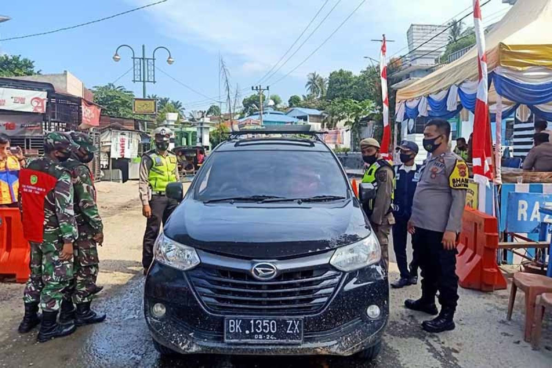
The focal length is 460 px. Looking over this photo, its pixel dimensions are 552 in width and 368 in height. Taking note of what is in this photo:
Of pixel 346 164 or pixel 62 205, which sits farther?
pixel 346 164

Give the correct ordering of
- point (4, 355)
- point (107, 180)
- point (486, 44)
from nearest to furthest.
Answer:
point (4, 355) < point (486, 44) < point (107, 180)

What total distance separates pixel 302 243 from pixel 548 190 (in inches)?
206

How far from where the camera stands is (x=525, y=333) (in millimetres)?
3965

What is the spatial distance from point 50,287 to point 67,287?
25 centimetres

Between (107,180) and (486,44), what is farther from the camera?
(107,180)

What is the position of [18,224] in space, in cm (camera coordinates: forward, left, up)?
(560, 311, -49)

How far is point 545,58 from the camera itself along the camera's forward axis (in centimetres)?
683

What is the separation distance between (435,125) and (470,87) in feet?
15.7

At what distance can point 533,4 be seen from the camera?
352 inches

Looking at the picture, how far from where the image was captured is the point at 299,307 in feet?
9.51

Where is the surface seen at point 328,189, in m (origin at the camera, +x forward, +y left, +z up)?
(4.01, -0.46, -0.05)

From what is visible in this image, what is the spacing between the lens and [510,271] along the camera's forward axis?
6.21m

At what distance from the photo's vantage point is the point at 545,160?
24.7ft

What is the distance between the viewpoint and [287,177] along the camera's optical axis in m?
4.11

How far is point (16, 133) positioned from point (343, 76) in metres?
55.5

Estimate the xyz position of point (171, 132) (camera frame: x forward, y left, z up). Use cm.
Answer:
(583, 131, 65)

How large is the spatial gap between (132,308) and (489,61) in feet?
20.4

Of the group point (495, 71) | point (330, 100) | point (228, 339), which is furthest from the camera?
point (330, 100)

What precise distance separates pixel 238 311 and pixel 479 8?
5.48 meters

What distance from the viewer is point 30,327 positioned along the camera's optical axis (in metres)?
4.11

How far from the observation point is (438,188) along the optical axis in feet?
13.6

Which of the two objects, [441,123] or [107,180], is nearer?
[441,123]
